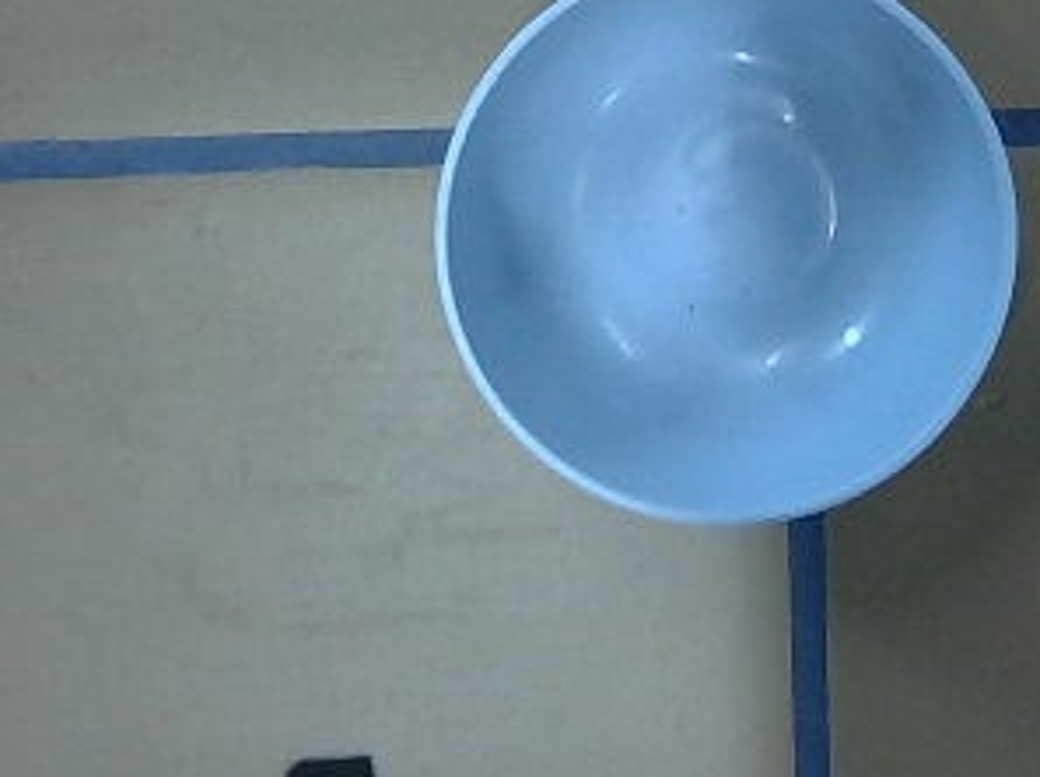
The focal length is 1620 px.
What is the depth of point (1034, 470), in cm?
44.0
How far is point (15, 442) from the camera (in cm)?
43.9
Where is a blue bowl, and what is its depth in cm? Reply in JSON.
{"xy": [723, 236], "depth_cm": 43.1}
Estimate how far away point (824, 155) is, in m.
0.430
